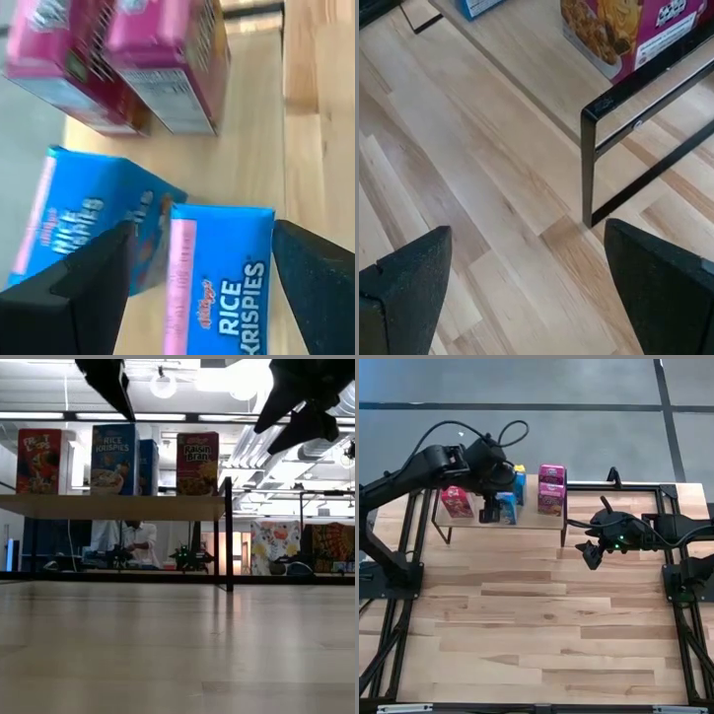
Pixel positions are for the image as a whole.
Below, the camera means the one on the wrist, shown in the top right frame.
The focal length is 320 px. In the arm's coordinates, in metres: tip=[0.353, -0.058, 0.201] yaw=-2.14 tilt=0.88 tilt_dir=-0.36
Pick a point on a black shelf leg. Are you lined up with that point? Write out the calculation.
Black shelf leg: at (588, 163)
Going straight down, the gripper lands at: (566, 305)
Gap right in the picture ≈ 0.028 m
Gap up in the picture ≈ 0.066 m
Picture right, in the arm's axes = (cos(yaw), sin(yaw)) = (cos(-2.14), sin(-2.14)) = (-0.539, -0.842)
Picture up, in the arm's axes = (-sin(yaw), cos(yaw)) = (0.842, -0.539)
Move = gap right * picture right + gap up * picture up = 0.028 * (-0.539, -0.842) + 0.066 * (0.842, -0.539) = (0.040, -0.059) m
Goal = tip + move = (0.353, -0.058) + (0.040, -0.059) = (0.393, -0.117) m
Length of the move = sqrt(0.040^2 + (-0.059)^2) = 0.071 m
Lined up (within 0.02 m)? 0.071 >= 0.02, so no
